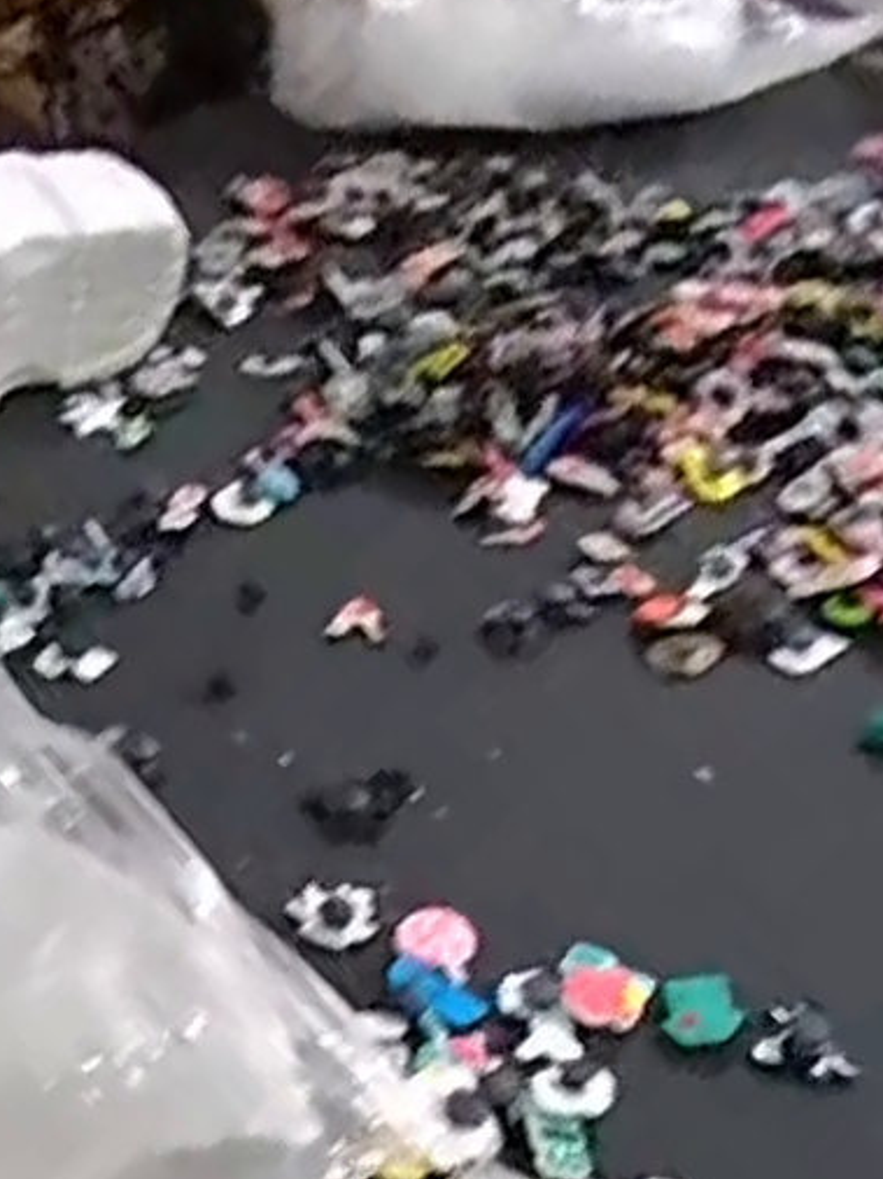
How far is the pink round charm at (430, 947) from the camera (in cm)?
47.7
